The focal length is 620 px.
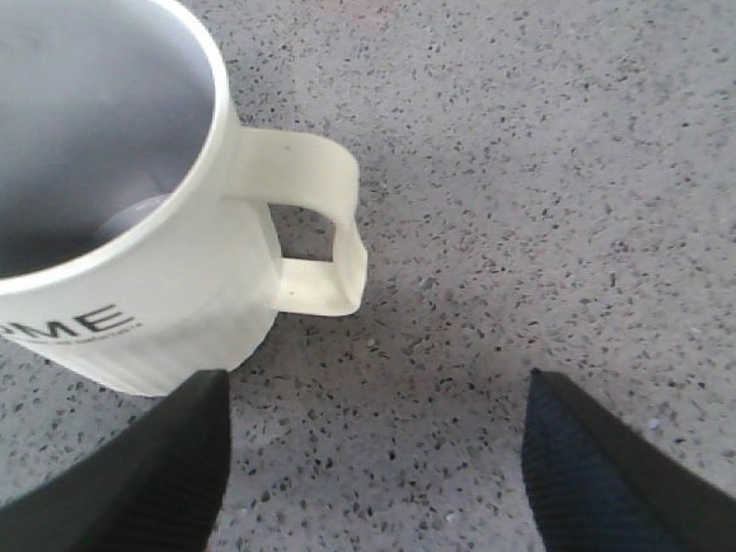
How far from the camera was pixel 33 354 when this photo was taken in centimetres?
21.2

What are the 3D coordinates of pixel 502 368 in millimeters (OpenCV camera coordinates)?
(44, 30, 205)

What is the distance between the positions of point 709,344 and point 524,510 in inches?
3.28

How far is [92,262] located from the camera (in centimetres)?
11.9

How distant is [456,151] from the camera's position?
239 mm

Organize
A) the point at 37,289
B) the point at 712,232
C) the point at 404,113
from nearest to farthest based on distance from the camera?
1. the point at 37,289
2. the point at 712,232
3. the point at 404,113

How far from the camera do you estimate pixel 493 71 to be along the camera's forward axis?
9.99 inches

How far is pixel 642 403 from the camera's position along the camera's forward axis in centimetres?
19.9

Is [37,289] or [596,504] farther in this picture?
[37,289]

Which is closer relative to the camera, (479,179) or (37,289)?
(37,289)

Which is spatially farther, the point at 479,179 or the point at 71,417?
the point at 479,179

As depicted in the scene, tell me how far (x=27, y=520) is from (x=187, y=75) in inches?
4.54

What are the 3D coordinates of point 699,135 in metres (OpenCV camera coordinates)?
(0.127, -0.054, 0.239)

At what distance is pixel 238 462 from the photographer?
0.196 metres

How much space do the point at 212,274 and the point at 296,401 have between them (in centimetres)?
6.9

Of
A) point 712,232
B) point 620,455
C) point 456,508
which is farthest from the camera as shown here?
point 712,232

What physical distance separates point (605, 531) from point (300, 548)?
0.123m

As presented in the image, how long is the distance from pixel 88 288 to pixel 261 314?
7.7 cm

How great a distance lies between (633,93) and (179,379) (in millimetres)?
200

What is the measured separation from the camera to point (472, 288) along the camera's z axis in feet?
0.712

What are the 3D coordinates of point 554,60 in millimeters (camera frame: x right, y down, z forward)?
(77, -88, 255)

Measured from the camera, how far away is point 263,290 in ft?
0.613

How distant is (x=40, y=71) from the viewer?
16.3cm
